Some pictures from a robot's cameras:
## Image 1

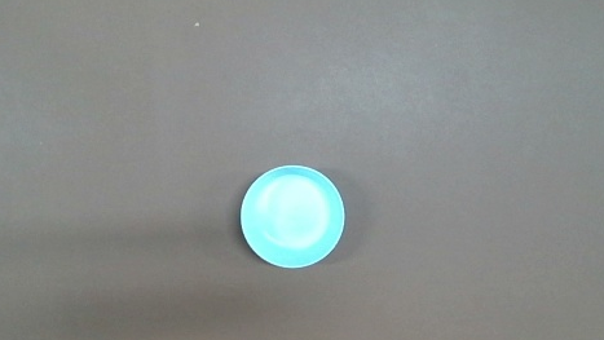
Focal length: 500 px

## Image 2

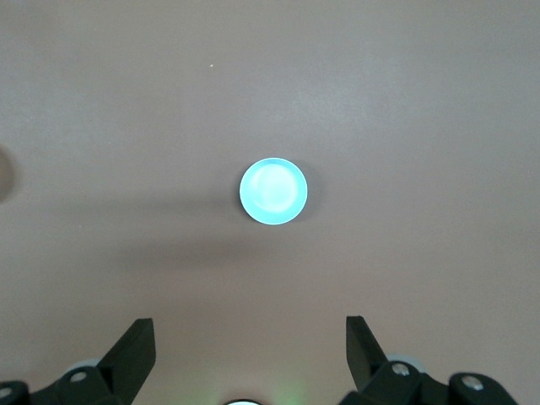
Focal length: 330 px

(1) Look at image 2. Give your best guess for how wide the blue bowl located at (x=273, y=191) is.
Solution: 12.2 cm
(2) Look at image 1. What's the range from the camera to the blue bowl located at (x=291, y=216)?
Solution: 59.9 cm
